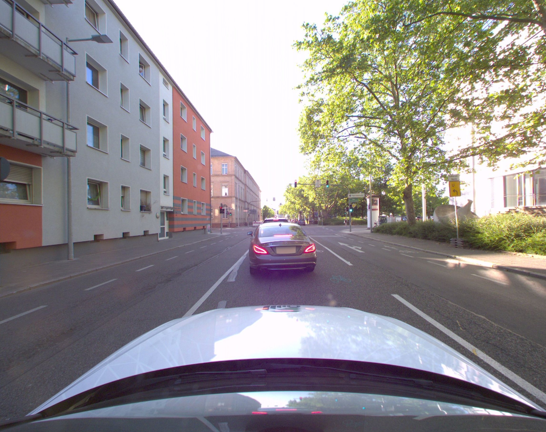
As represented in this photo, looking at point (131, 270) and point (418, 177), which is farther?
point (418, 177)

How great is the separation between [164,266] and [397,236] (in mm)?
15879

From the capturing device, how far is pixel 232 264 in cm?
810

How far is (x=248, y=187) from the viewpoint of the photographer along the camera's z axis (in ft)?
200

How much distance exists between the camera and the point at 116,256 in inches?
409

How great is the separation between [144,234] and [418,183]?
20047 millimetres

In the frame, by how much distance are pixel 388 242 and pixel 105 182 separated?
1618cm

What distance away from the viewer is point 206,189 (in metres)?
26.7

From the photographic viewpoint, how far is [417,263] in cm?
776

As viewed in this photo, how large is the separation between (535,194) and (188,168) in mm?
31842

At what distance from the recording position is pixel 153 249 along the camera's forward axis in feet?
41.1

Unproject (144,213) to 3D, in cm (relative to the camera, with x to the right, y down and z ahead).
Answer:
(-797, -14, 1453)

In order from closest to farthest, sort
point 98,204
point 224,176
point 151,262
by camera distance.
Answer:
1. point 151,262
2. point 98,204
3. point 224,176

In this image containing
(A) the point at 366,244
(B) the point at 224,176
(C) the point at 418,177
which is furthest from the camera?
(B) the point at 224,176

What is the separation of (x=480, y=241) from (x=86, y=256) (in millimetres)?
17027

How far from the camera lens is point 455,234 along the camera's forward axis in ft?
36.7

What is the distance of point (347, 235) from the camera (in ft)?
70.9

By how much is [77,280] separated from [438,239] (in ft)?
53.2

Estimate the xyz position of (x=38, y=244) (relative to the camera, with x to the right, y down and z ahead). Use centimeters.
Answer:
(-822, 100, 832)

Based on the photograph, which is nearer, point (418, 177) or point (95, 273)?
point (95, 273)

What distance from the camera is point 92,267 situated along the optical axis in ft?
26.9

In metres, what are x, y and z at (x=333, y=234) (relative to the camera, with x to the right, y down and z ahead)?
(5.89, 1.79, 22.36)

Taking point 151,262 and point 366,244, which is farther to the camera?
point 366,244
